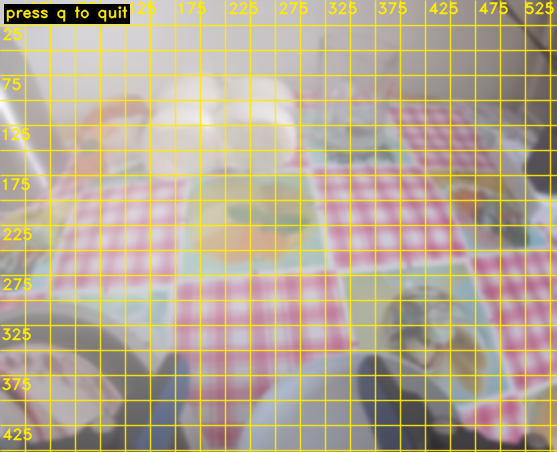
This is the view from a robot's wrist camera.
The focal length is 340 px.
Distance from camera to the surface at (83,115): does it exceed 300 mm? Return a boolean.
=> True
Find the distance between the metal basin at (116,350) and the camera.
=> 151 mm.
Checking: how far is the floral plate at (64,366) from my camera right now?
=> 151 mm.
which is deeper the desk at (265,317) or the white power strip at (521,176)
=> The white power strip.
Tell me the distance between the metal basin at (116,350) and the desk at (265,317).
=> 108 mm.
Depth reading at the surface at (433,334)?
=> 214 mm.
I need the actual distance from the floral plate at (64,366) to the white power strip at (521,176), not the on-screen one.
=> 444 mm.
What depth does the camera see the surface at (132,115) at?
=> 370 mm.
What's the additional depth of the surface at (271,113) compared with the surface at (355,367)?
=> 128 mm.
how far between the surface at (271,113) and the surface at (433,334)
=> 223 mm.
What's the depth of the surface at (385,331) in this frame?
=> 218 mm.
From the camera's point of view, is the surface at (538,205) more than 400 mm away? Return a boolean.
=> False
